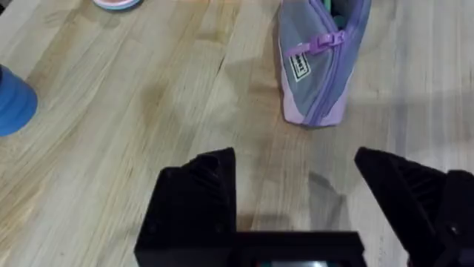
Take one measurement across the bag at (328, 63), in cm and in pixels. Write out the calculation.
Real size ≈ 8.0 cm
Edge pixels: (281, 63), (354, 63)
Apparent size = 354 - 281 = 73 px
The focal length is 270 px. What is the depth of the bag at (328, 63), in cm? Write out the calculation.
Depth = focal length × real size / apparent size = 270 × 8.0 / 73 = 29.6 cm
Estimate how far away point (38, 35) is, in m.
0.367
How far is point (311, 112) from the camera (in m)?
0.299
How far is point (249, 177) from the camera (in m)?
0.309
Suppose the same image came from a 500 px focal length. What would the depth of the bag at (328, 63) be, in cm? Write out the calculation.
Depth = focal length × real size / apparent size = 500 × 8.0 / 73 = 54.8 cm
